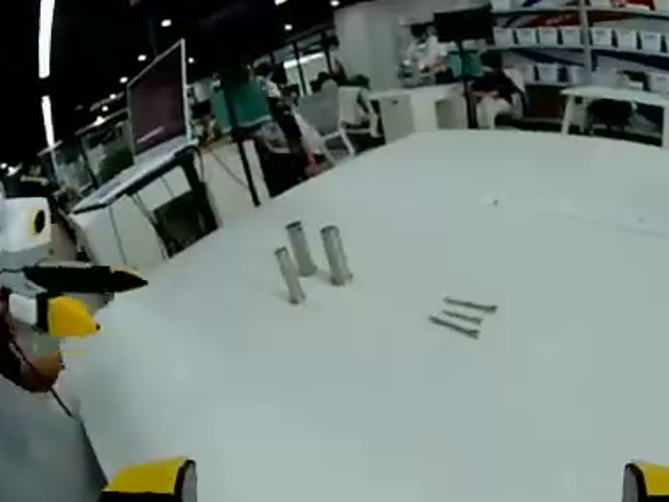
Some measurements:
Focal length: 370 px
Operator: Give an estimate of the distance between the point at (157,302) and the point at (323,60).
(A) 3.49m
(B) 10.18m
(C) 5.96m
Robot: (C) 5.96m
Operator: Is the point at (604,205) at less than 1.1m from the camera?
(A) No
(B) Yes
Robot: (B) Yes
Operator: Kindly provide the distance between the point at (335,465) and the point at (259,155).
(A) 2.44m
(B) 3.57m
Robot: (A) 2.44m
Operator: I want to know how far the point at (604,205) is from the point at (606,16).
(A) 5.31m
(B) 8.54m
Robot: (A) 5.31m
Operator: what depth is the point at (606,16) at
(A) 1.70m
(B) 3.29m
(C) 12.36m
(D) 6.38m
Robot: (B) 3.29m
Operator: I need to know which is nearer the camera, the point at (323,60) or the point at (157,302).
(A) the point at (323,60)
(B) the point at (157,302)
Robot: (B) the point at (157,302)
